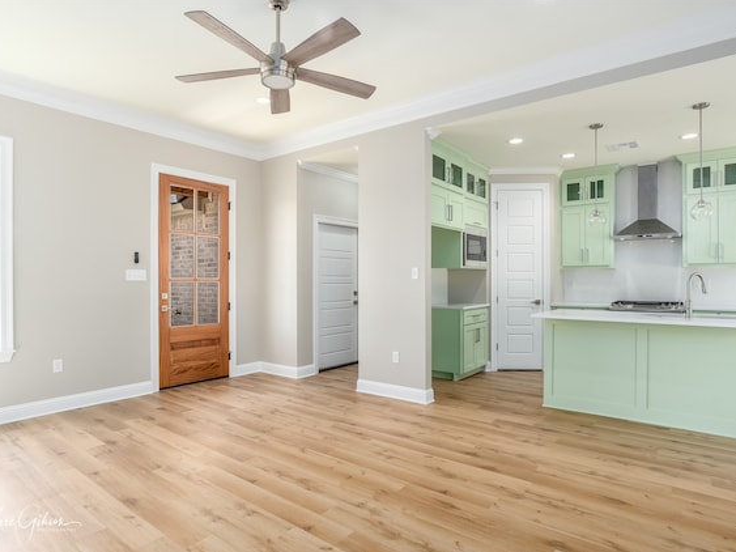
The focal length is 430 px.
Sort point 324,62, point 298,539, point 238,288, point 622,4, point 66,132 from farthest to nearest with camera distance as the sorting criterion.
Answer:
point 238,288 > point 66,132 > point 324,62 > point 622,4 > point 298,539

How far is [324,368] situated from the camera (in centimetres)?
585

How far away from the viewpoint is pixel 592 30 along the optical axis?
3.03m

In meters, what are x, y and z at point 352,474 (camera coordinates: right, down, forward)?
(-0.10, 1.25, 2.73)

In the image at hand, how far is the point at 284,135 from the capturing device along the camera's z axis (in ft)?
17.4

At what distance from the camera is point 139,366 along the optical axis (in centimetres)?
461

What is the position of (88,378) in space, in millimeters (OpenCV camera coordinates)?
(-2726, 1000, 4232)

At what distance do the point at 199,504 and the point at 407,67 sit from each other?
3.43m

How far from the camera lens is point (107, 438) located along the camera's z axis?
334 cm

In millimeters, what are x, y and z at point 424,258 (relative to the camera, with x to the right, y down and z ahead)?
(559, -175, 4307)

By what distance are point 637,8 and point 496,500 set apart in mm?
3140

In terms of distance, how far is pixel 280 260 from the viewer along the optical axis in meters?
5.60

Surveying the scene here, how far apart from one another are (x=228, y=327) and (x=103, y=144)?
241 centimetres

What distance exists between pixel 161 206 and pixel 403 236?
8.86 feet

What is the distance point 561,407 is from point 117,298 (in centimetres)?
450

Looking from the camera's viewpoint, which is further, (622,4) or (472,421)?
(472,421)

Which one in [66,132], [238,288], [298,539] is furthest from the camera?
[238,288]

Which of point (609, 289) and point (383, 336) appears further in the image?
point (609, 289)

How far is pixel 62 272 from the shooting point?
159 inches

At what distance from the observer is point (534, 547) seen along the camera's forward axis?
1.99 metres

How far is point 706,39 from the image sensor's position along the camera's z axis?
2904 millimetres

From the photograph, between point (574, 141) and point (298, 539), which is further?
point (574, 141)

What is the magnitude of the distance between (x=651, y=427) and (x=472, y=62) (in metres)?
3.32
